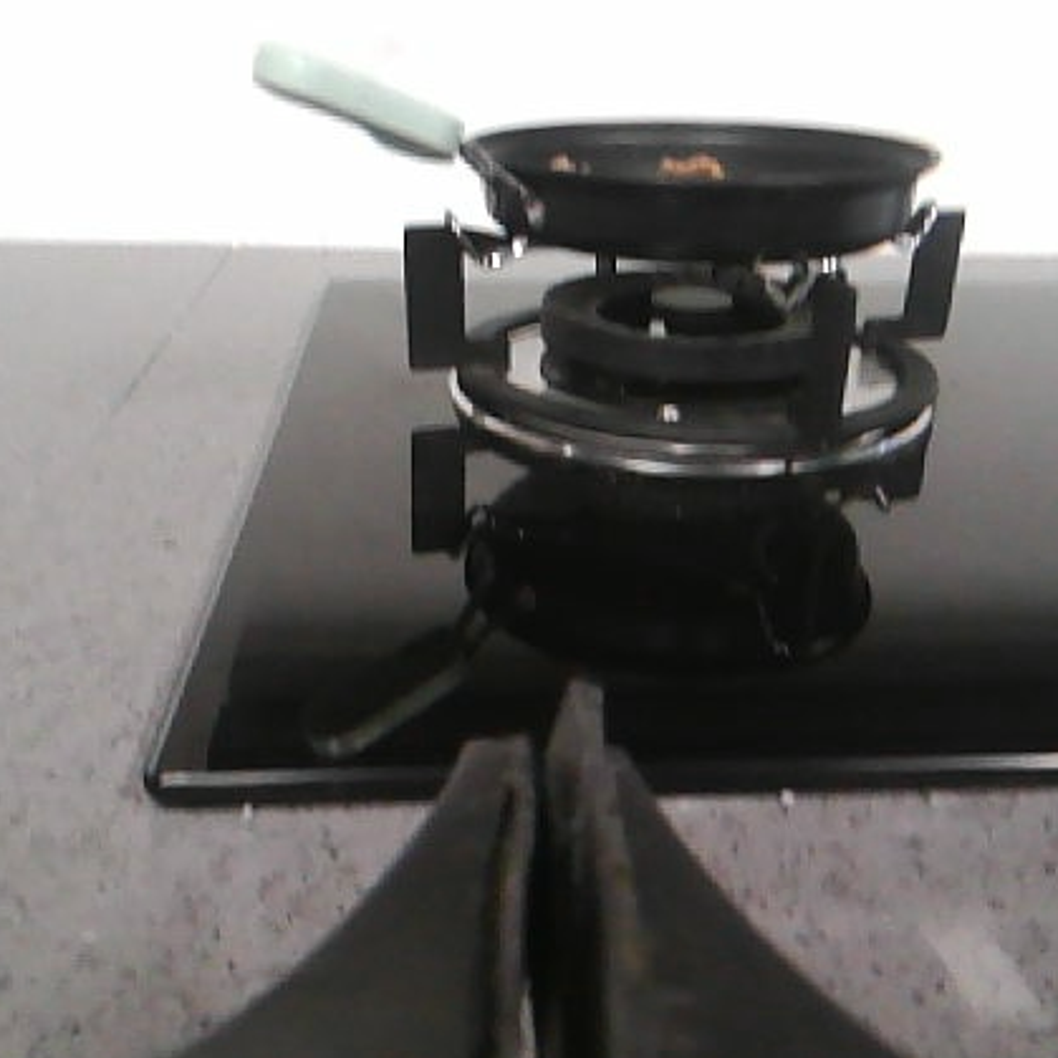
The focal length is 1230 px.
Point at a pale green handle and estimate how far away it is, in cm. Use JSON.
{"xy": [400, 119], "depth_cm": 36.1}
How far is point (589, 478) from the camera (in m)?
0.389
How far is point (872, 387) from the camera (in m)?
0.443
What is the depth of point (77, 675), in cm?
28.5
